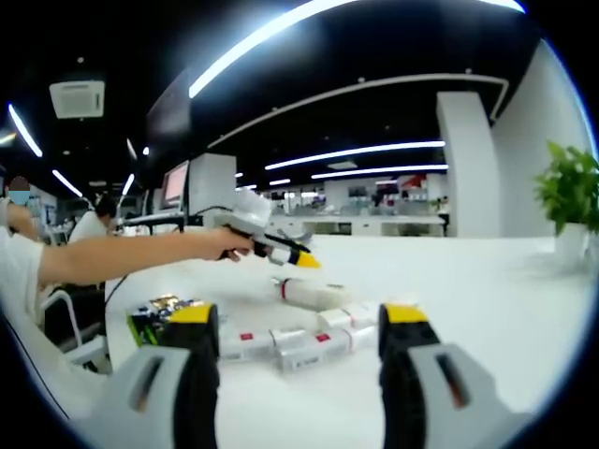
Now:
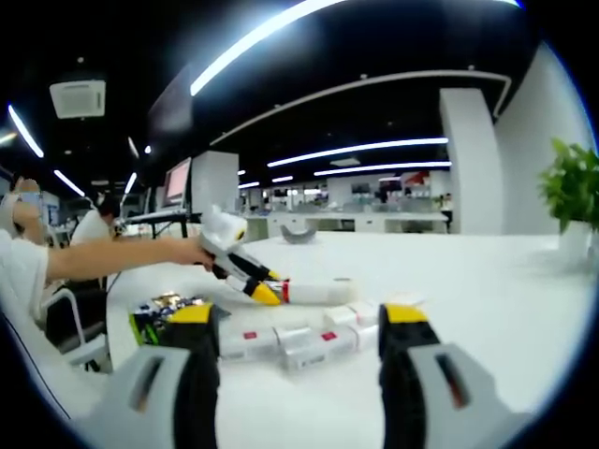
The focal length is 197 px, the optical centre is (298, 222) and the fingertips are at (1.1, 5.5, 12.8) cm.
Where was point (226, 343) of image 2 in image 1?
[224, 344]
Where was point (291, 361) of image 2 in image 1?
[286, 362]
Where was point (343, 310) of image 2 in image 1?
[337, 312]
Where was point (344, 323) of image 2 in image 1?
[338, 325]
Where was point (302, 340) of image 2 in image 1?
[297, 342]
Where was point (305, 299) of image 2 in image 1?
[301, 302]
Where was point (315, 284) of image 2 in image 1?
[310, 288]
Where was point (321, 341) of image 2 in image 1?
[315, 343]
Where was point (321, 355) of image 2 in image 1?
[315, 357]
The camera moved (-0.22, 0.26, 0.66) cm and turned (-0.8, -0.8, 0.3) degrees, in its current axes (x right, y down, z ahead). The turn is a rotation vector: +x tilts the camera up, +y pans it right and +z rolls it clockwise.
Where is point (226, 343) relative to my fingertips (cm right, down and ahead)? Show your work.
In image 1: (224, 344)
Lens distortion: too large to triangulate
Estimated depth: about 17.0 cm
Right of the camera: about -7.6 cm
Down from the camera: about 12.9 cm
Offset = (right, down, depth) - fingertips = (-7.6, 12.9, 17.0) - (1.1, 5.5, 12.8) = (-8.7, 7.4, 4.2) cm
Is that point where the fingertips would close? no
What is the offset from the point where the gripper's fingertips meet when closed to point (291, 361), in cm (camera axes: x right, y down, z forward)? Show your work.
In image 1: (286, 362)
Lens distortion: too large to triangulate
Estimated depth: about 15.6 cm
Right of the camera: about -0.7 cm
Down from the camera: about 13.5 cm
Offset = (right, down, depth) - fingertips = (-0.7, 13.5, 15.6) - (1.1, 5.5, 12.8) = (-1.8, 8.0, 2.8) cm
Is that point where the fingertips would close? no
